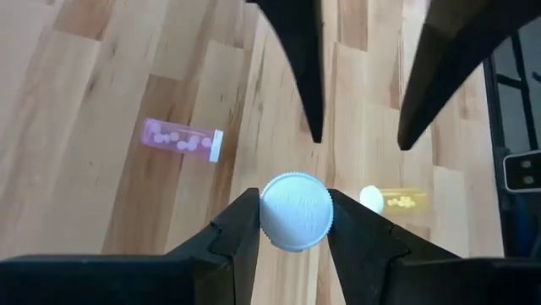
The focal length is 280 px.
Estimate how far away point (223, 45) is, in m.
0.27
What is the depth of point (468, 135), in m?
0.33
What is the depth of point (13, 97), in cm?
21.0
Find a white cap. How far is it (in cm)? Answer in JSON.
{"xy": [295, 211], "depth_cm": 9.1}
